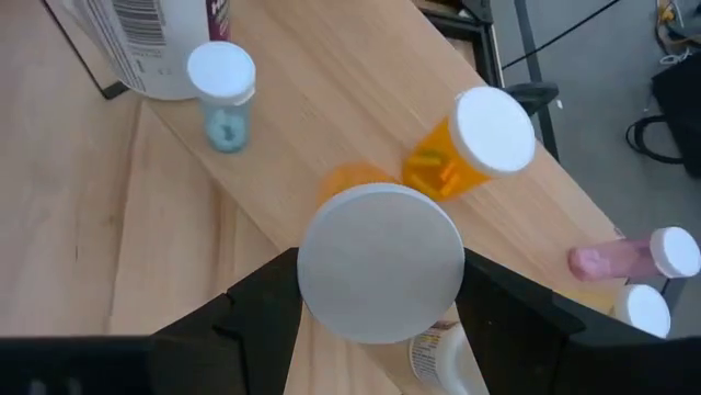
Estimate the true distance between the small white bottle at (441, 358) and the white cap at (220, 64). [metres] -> ~0.160 m
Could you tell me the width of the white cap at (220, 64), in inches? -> My estimate is 1.0 in.
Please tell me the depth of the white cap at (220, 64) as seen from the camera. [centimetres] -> Approximately 14.3 cm.
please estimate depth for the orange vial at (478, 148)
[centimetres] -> It's about 15.8 cm away.
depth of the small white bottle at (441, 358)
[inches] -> That's 6.4 in.
